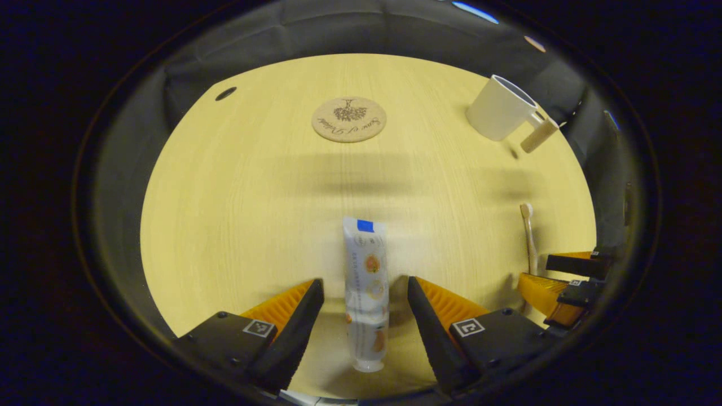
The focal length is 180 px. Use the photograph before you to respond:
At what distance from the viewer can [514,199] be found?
186 mm

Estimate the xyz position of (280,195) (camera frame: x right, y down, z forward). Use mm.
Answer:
(-86, -14, 175)

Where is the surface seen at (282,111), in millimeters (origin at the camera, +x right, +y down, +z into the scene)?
(-122, -165, 218)

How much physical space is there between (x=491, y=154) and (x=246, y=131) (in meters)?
0.368

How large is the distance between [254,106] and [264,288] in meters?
0.320

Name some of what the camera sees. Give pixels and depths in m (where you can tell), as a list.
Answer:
- toothbrush [528,237]
- white toothpaste tube [365,290]
- cup [499,107]
- round cork coaster [348,119]: 0.212 m
- wooden desktop [248,186]: 0.177 m

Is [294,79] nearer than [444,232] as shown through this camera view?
No

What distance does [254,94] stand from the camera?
24.4 cm

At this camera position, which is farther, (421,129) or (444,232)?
(421,129)

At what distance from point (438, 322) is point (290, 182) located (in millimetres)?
189

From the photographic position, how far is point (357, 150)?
0.195 meters

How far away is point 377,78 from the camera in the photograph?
26.4cm

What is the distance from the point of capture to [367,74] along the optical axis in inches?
10.54

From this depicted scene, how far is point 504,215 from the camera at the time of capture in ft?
0.585

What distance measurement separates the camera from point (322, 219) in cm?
16.9

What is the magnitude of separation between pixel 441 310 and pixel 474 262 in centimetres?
10.2

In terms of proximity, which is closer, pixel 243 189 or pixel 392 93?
pixel 243 189

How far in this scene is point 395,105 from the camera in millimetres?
230
